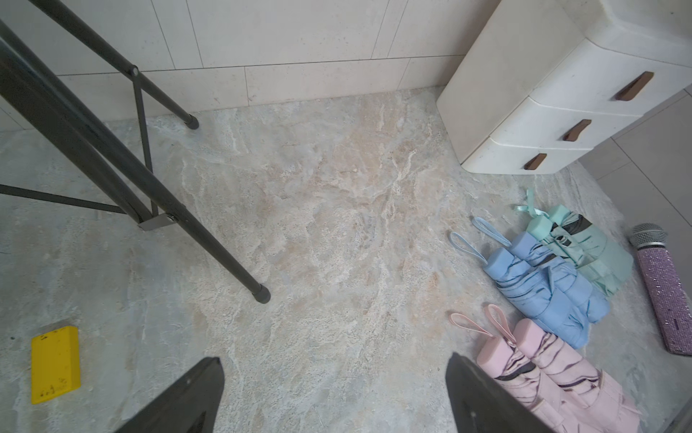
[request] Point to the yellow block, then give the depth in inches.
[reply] column 56, row 368, 9.4 inches
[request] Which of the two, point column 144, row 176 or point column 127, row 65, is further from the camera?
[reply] point column 127, row 65
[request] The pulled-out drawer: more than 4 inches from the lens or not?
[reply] Not in this picture.
